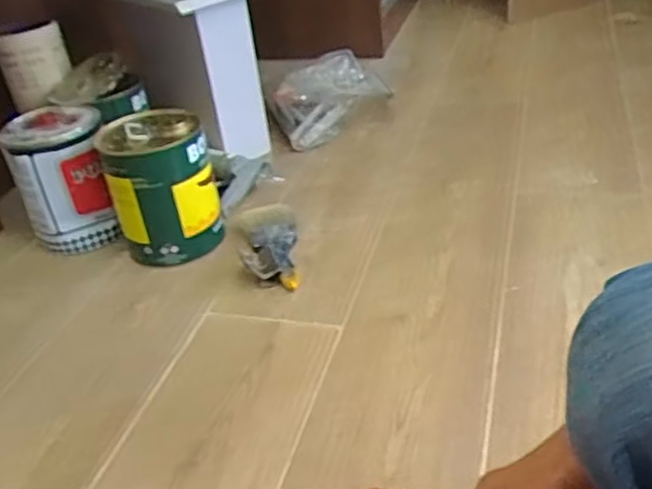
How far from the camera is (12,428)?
0.822m

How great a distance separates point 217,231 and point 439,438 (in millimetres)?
526

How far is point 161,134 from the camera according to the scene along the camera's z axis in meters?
1.008

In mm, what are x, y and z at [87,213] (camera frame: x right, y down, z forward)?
(-406, -52, 1132)

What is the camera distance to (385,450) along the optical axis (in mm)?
717

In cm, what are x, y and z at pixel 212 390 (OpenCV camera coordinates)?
(-14.1, 18.2, 83.0)

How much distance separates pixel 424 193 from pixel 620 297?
3.041 feet

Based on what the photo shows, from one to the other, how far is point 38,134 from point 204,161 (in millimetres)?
288

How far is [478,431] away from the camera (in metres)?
0.718

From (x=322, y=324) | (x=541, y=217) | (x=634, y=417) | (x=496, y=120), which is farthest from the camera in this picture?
(x=496, y=120)

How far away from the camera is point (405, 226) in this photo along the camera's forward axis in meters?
1.075

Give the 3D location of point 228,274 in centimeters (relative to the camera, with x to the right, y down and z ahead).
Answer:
(-15.1, 4.6, 103.0)

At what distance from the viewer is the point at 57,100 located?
1.250 m

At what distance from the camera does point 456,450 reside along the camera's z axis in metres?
0.702

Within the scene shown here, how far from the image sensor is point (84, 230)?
3.729 feet

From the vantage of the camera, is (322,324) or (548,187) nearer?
(322,324)

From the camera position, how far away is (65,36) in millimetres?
1309

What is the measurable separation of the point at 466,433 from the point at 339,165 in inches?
29.35

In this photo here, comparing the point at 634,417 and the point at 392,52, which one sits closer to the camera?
the point at 634,417

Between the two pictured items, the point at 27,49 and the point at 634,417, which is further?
the point at 27,49

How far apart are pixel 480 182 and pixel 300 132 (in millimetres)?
405

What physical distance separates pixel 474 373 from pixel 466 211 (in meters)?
0.375

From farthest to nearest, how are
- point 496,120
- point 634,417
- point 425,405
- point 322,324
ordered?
point 496,120
point 322,324
point 425,405
point 634,417
